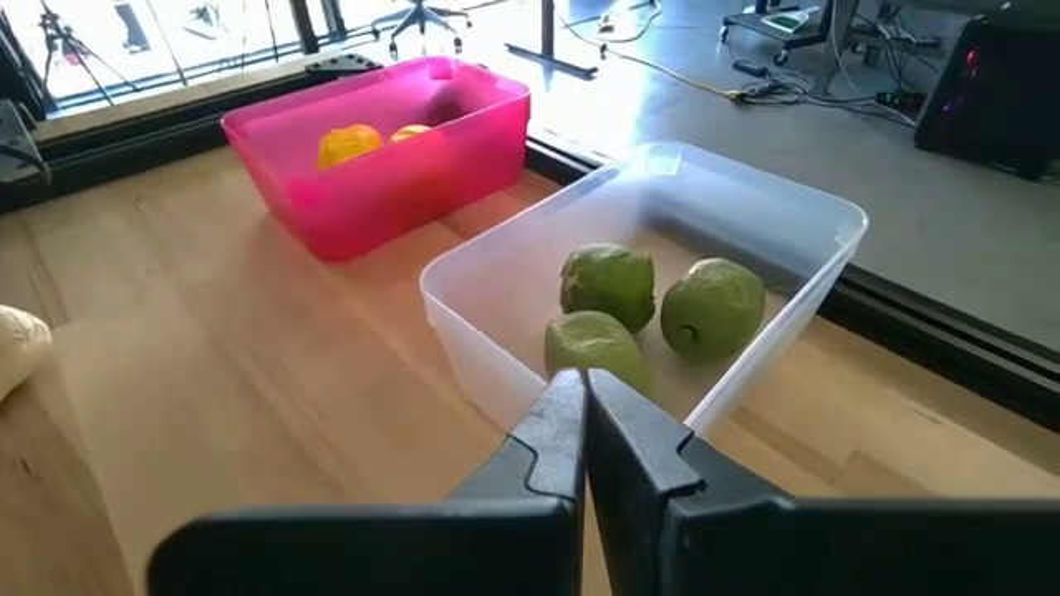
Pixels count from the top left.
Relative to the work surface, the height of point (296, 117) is 0.05m.
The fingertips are 0.12m off the work surface.
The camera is 0.21m above the work surface.
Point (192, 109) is 0.02m above the work surface.
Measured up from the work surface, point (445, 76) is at 0.05m.
